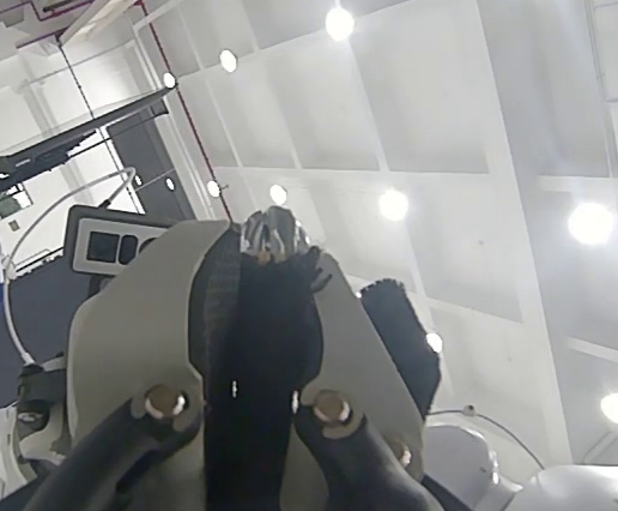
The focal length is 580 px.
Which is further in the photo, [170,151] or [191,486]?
[170,151]

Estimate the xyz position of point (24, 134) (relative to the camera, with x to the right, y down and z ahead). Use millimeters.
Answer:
(-3424, -1473, 6522)

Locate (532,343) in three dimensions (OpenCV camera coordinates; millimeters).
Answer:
(1625, 648, 4448)

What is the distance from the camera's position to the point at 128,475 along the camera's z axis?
0.078 meters

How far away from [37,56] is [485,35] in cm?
527.5

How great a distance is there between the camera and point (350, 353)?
107 millimetres

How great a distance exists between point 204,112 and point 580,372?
4.894 m

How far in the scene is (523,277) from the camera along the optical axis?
14.053ft

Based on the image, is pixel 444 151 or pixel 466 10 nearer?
pixel 466 10

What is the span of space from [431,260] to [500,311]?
701 millimetres

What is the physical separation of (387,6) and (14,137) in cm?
461.4

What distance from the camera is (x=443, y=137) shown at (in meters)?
4.501

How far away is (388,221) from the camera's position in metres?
5.357

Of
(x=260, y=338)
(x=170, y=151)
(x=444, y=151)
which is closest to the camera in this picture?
(x=260, y=338)

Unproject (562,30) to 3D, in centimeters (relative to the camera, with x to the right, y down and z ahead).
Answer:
(145.0, -129.3, 353.2)

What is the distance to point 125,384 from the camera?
3.60 inches

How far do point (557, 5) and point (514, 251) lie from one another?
160.5 cm

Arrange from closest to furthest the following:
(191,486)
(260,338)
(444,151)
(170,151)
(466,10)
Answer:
(191,486), (260,338), (466,10), (444,151), (170,151)

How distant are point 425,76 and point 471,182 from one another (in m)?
0.851

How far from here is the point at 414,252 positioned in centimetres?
525.5

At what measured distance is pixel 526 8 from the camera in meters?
3.623

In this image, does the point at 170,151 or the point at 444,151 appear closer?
the point at 444,151

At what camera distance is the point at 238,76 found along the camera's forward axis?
6183 mm
